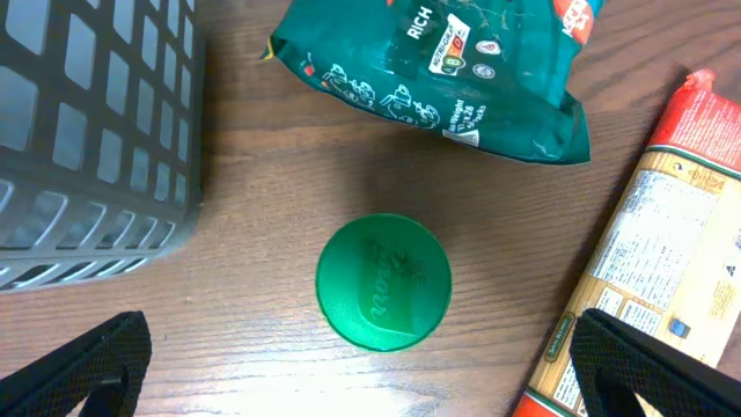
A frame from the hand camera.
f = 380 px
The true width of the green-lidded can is 0.06m.
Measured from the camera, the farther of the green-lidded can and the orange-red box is the orange-red box.
